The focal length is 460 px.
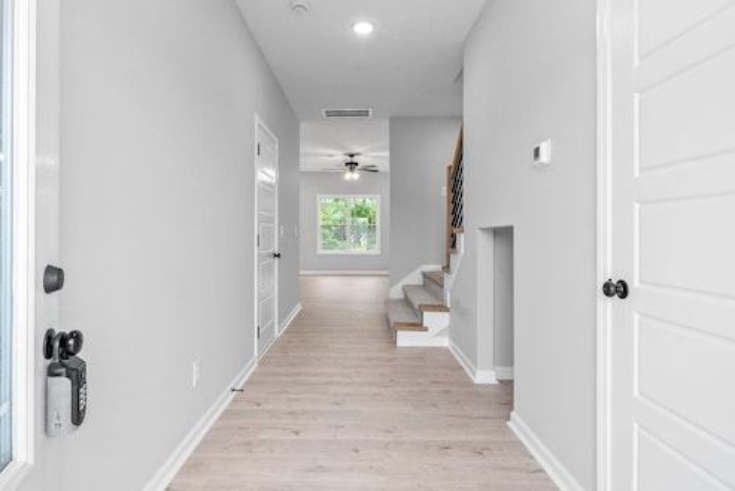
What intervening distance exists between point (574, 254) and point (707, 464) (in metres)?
0.85

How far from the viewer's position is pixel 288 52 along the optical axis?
391 cm

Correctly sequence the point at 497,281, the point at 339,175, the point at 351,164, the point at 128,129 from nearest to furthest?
the point at 128,129 < the point at 497,281 < the point at 351,164 < the point at 339,175

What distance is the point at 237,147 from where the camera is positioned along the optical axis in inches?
125

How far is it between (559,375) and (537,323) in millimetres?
313

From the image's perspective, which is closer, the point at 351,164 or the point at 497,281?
the point at 497,281

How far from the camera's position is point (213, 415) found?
8.91 ft

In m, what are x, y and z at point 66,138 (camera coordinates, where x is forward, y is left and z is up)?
(1.33, 0.87, 0.31)

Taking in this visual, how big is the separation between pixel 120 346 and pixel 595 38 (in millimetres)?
2066

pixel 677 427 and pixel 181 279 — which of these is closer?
pixel 677 427

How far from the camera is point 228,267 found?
302 cm

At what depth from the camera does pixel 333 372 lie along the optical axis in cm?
366

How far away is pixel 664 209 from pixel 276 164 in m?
3.86

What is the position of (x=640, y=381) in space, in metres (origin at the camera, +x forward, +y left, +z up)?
(1.47, -0.87, -0.43)

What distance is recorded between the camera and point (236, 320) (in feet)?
10.6

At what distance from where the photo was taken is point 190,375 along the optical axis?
2.38m

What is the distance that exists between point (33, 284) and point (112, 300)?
2.59ft

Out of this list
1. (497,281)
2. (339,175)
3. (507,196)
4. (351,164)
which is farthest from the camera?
(339,175)

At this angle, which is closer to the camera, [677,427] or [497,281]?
[677,427]

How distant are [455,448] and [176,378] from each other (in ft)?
4.63

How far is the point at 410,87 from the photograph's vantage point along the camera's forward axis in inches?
192

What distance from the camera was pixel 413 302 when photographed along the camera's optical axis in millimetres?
5073

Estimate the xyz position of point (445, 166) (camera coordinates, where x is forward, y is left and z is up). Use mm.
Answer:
(6381, -1093, 1124)
